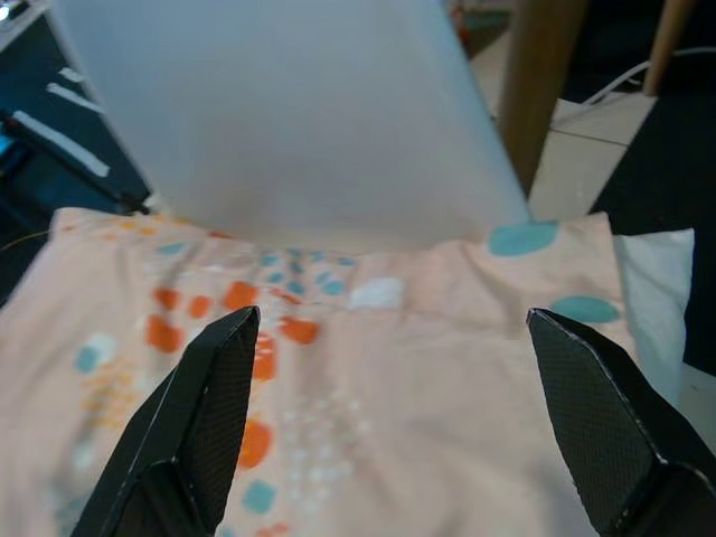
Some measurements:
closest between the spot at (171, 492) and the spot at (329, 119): The spot at (171, 492)
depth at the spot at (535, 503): 211mm
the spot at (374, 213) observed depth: 350mm
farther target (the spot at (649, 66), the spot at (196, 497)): The spot at (649, 66)
